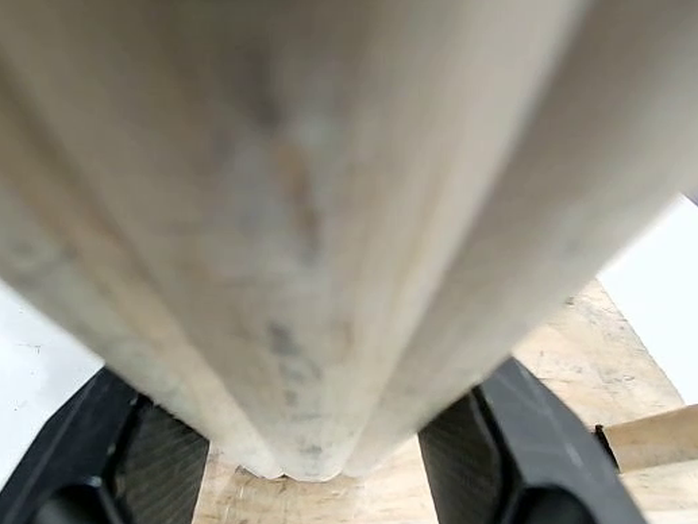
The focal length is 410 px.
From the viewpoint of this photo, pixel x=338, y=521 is 4.5 inches away.
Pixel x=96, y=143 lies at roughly 1.3 inches from the camera.
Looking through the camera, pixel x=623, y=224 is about 1.7 inches away.
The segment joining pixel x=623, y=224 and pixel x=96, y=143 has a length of 2.0 inches.
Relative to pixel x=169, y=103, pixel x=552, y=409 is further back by 1.3 inches.
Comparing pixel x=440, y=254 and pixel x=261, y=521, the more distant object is pixel x=261, y=521.
